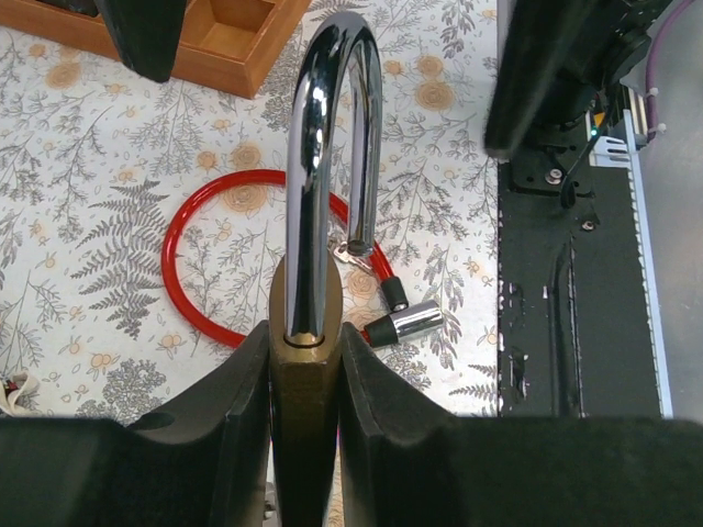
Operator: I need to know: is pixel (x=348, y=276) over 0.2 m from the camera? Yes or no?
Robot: Yes
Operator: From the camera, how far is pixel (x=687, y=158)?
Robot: 0.470 m
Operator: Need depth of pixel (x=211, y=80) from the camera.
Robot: 0.482 m
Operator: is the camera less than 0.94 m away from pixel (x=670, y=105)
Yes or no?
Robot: Yes
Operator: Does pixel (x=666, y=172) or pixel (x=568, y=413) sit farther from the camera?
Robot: Pixel (x=666, y=172)
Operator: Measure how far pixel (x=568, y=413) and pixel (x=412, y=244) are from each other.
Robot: 0.181 m
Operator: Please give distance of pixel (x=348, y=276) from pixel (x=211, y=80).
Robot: 0.257 m
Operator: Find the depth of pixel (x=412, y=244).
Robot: 0.426 m
